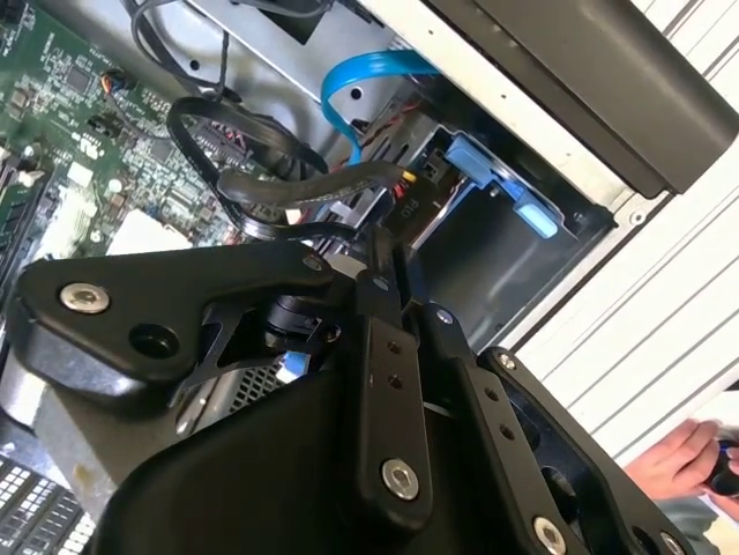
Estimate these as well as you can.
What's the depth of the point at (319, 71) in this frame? roughly 19.9 centimeters
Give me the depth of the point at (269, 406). roughly 7.7 centimeters
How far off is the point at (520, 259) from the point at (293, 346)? roughly 12.3 centimeters
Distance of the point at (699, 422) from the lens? roughly 51.8 centimeters
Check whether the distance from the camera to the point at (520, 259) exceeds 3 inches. yes
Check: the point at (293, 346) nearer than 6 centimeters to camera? no
